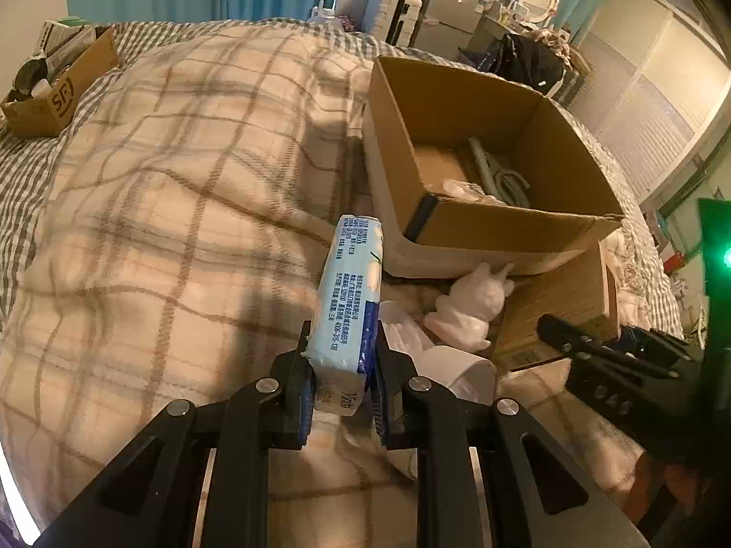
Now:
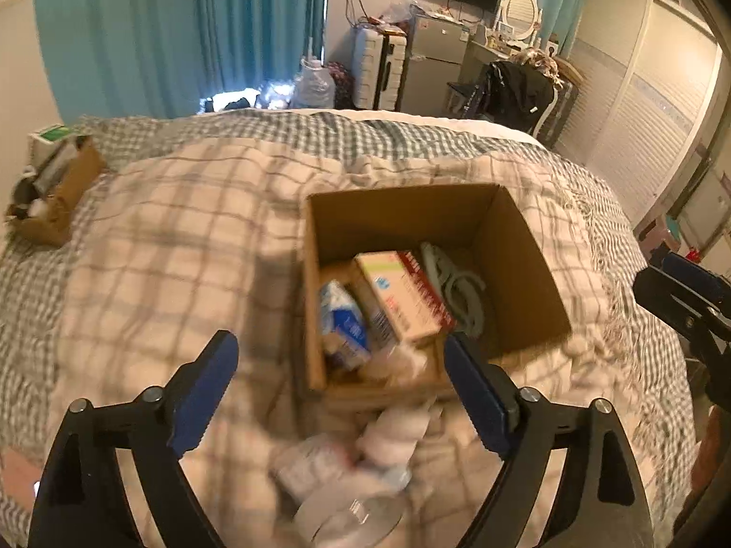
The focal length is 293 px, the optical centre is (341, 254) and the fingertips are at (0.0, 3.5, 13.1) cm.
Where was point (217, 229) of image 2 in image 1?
[266, 84]
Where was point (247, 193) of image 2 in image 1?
[297, 64]
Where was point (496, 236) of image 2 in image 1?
[539, 141]
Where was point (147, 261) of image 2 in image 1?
[179, 107]
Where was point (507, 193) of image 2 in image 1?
[549, 103]
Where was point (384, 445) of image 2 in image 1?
[464, 317]
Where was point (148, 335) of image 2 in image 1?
[175, 165]
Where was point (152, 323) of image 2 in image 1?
[182, 157]
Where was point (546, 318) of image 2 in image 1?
[597, 200]
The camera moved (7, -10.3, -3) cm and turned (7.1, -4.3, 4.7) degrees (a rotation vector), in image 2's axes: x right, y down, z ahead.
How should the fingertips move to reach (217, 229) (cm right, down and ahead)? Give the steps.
Match in image 1: (266, 84)
Lens distortion: too large to triangulate
Estimated depth ≈ 30.2 cm
Right of the camera ≈ -13.7 cm
Down from the camera ≈ -2.8 cm
From the fingertips = (right, down, depth) − fingertips = (-13.7, -2.8, 30.2) − (0.0, 3.5, 13.1) = (-13.7, -6.3, 17.1) cm
Between the fingers? no
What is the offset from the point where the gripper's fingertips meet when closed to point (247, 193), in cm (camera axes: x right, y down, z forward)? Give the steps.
Match in image 1: (297, 64)
Lens distortion: too large to triangulate
Estimated depth ≈ 34.1 cm
Right of the camera ≈ -11.5 cm
Down from the camera ≈ -7.5 cm
From the fingertips = (right, down, depth) − fingertips = (-11.5, -7.5, 34.1) − (0.0, 3.5, 13.1) = (-11.5, -11.0, 21.0) cm
Between the fingers? no
